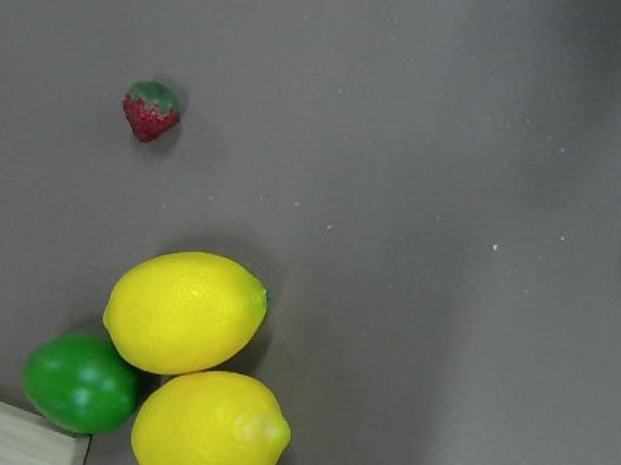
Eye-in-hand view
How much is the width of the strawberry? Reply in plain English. 3.1 cm, roughly.
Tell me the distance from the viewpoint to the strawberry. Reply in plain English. Roughly 40.6 cm from the viewpoint.
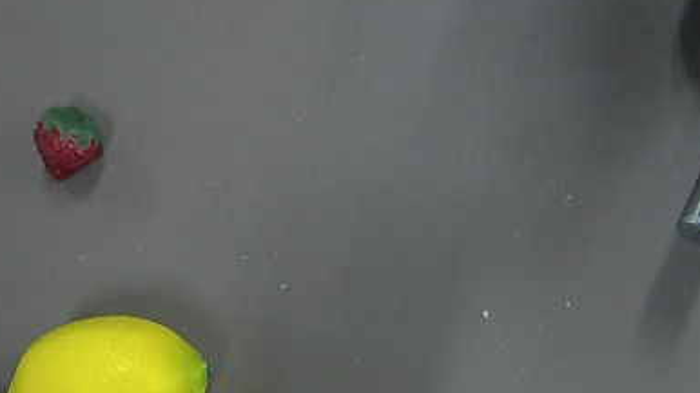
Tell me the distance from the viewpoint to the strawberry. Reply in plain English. Roughly 40.7 cm from the viewpoint.
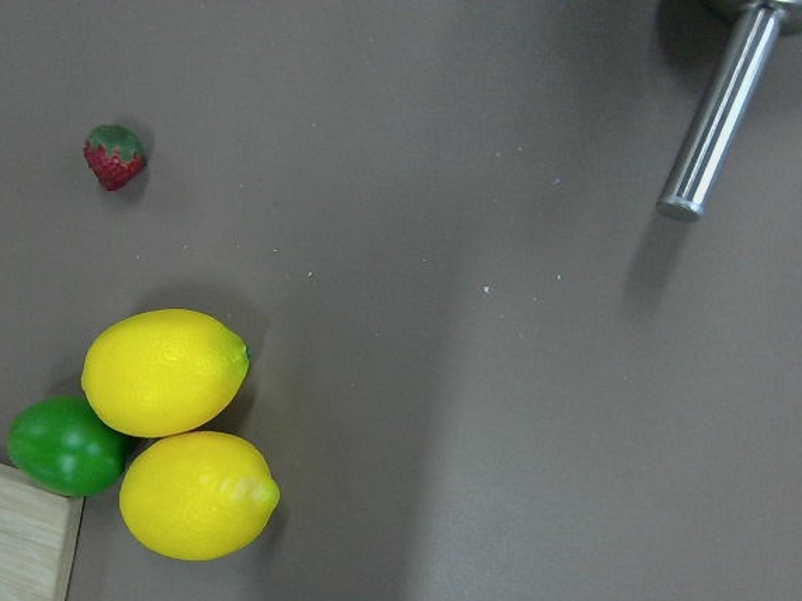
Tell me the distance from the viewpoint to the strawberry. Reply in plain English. Roughly 35.8 cm from the viewpoint.
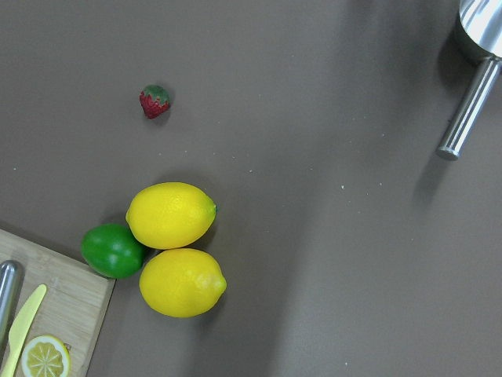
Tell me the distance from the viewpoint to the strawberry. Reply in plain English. Roughly 38.6 cm from the viewpoint.
